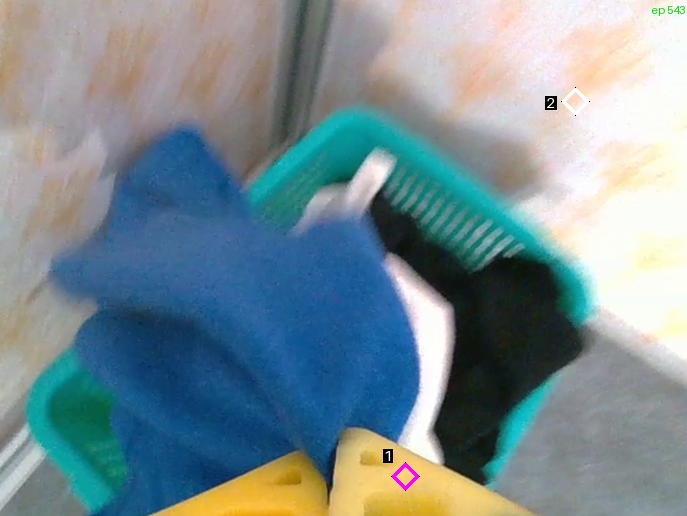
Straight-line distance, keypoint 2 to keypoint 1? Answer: 40.8 centimeters
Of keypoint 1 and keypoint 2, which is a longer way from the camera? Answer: Keypoint 2
